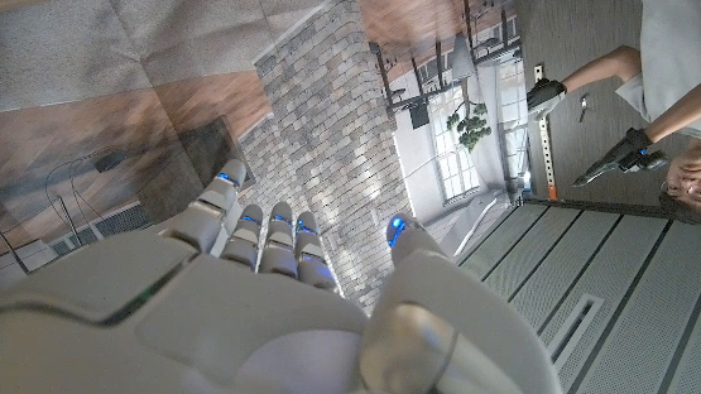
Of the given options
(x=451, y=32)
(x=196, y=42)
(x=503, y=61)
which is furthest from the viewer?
(x=503, y=61)

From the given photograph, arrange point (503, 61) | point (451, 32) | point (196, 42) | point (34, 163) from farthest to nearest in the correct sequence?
point (503, 61), point (451, 32), point (196, 42), point (34, 163)

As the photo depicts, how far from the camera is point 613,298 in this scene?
51.23 inches

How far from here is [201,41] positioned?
0.453 metres

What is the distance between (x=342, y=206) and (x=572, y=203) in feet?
6.374

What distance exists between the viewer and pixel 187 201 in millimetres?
460

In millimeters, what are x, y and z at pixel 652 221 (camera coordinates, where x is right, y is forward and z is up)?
(1598, 1576, -125)

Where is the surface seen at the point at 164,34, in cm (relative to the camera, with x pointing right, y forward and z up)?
(-28.9, 42.7, 23.2)

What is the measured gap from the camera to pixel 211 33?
46.1cm

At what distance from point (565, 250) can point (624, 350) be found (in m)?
0.599

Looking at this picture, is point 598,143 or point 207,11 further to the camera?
point 598,143

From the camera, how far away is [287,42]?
53.8 cm

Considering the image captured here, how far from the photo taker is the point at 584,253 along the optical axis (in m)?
1.569

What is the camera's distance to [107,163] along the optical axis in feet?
1.321

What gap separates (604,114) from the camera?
5.291 ft

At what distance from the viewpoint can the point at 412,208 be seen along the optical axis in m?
0.782

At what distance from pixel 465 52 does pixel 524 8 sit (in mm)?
1231

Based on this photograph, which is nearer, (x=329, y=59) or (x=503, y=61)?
(x=329, y=59)

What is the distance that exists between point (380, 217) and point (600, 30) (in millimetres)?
1573

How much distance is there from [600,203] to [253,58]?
218.0 centimetres

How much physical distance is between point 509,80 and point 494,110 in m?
0.097

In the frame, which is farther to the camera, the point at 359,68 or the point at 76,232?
the point at 359,68

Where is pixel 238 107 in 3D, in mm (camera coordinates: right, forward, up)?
(-200, 490, 145)
